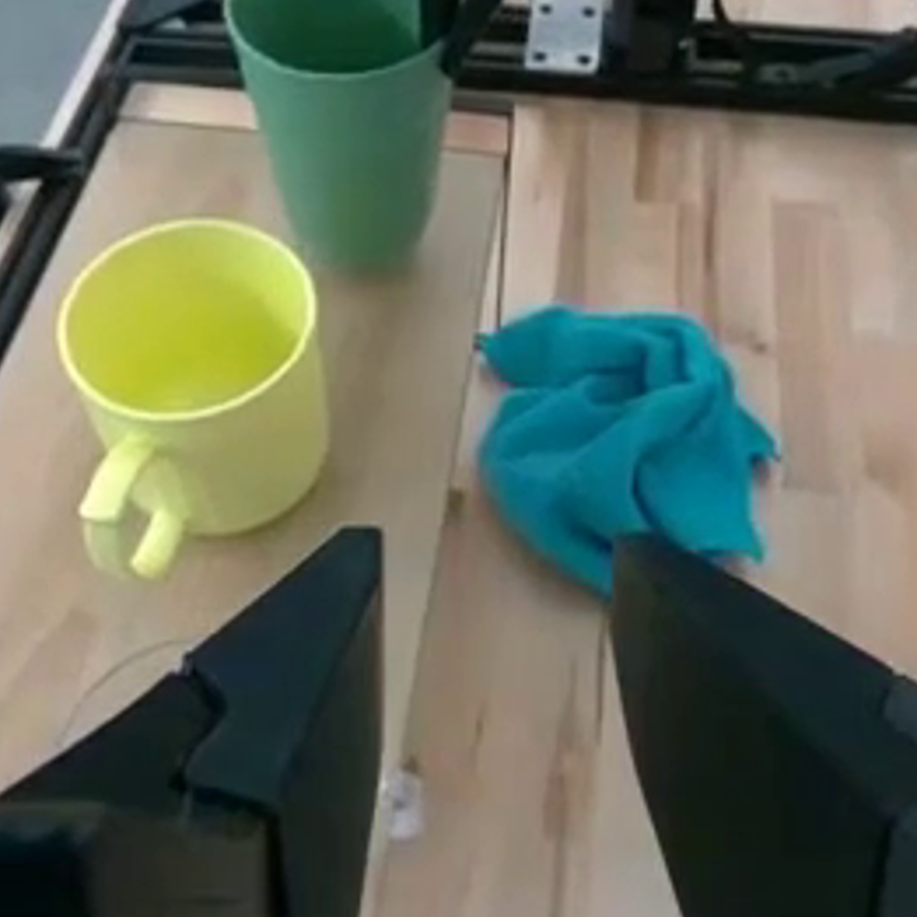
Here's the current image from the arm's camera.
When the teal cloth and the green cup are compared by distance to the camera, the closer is the green cup.
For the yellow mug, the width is 7.9cm.
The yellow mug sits 41.5cm from the camera.
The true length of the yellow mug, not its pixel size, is 11.2cm.
